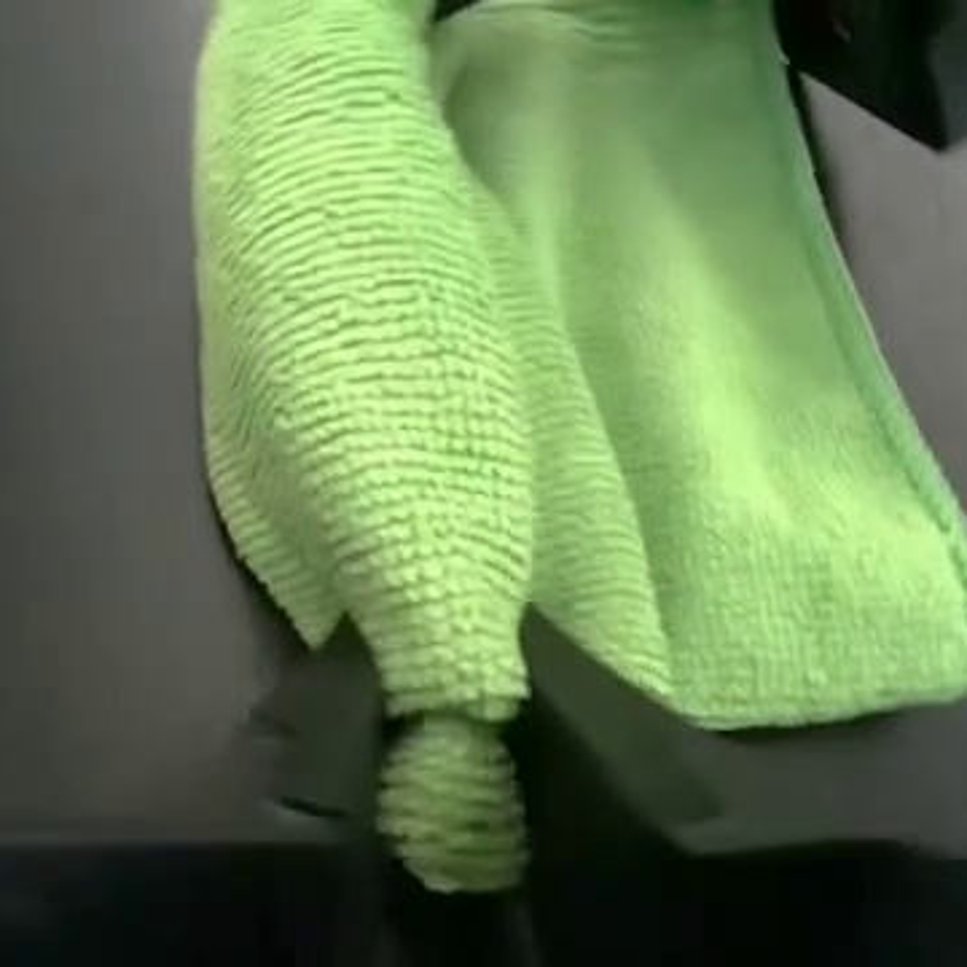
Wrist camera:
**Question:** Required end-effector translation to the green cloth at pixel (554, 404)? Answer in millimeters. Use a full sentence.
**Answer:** Reaching the green cloth at pixel (554, 404) means the fingers travel 14 mm to the right, 26 mm up and 15 mm forward.

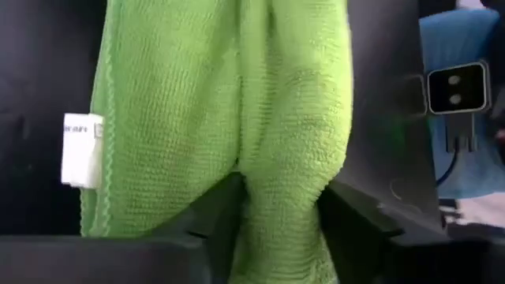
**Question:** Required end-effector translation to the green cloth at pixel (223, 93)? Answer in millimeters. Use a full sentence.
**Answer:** Reaching the green cloth at pixel (223, 93) means the fingers travel 22 mm to the left, 40 mm up and 5 mm forward.

